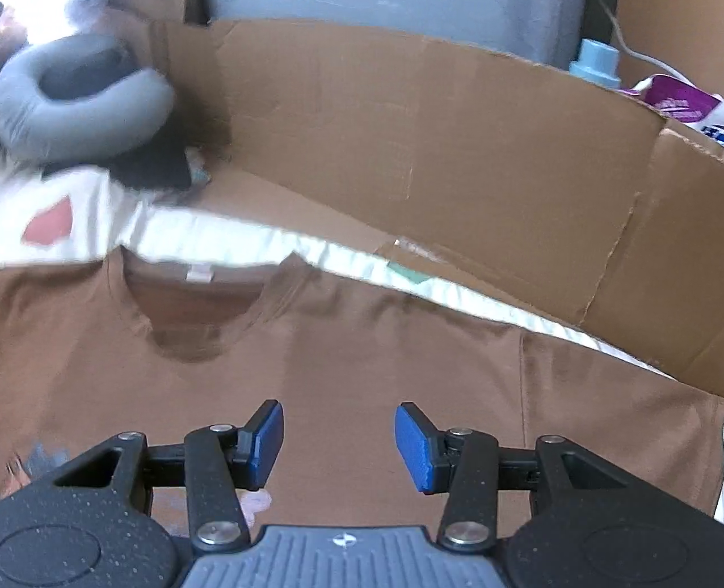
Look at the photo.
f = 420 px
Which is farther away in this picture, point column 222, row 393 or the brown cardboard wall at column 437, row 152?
the brown cardboard wall at column 437, row 152

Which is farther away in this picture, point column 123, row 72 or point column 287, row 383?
point column 123, row 72

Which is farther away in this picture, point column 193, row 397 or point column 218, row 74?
point column 218, row 74

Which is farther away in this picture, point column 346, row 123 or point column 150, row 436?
point column 346, row 123

